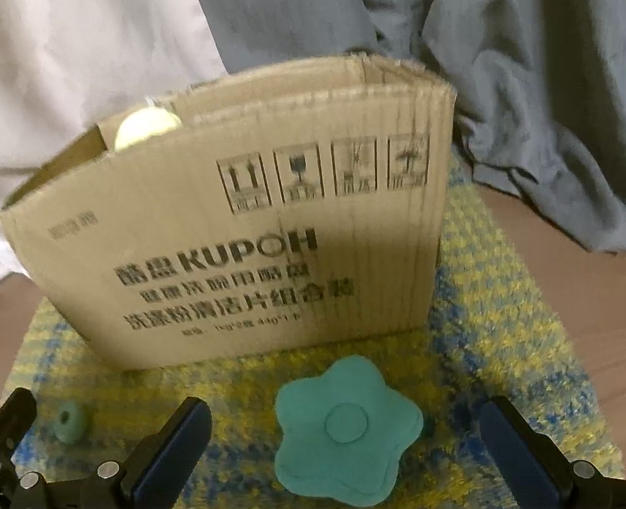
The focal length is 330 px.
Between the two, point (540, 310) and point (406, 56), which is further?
point (406, 56)

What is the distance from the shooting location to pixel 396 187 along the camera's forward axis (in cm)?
13.0

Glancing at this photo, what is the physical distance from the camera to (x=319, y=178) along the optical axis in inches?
4.97

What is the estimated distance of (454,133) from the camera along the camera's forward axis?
1.309 feet

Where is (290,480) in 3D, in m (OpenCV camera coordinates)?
(-0.013, 0.103, 0.127)

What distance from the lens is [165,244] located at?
140 millimetres

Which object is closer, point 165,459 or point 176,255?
point 165,459

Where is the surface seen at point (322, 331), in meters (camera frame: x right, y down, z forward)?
(0.006, 0.046, 0.192)

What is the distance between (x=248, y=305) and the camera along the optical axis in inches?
6.75

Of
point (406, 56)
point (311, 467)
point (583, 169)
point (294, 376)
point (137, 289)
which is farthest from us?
point (406, 56)

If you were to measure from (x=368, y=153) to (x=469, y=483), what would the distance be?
16.3cm

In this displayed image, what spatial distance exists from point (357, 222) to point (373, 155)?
32 millimetres

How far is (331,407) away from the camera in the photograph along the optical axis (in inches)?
5.90

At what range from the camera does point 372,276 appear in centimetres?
16.3

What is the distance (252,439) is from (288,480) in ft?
0.140

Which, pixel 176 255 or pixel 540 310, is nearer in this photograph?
pixel 176 255

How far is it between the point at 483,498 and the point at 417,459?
4.3 centimetres

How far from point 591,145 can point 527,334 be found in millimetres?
252

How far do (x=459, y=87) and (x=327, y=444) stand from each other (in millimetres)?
340

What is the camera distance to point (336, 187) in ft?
0.423

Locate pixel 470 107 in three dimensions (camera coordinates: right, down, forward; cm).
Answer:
(17.1, -17.5, 31.9)

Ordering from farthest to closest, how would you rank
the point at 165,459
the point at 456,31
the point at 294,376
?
the point at 456,31
the point at 294,376
the point at 165,459

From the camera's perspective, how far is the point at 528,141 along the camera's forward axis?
0.933 feet
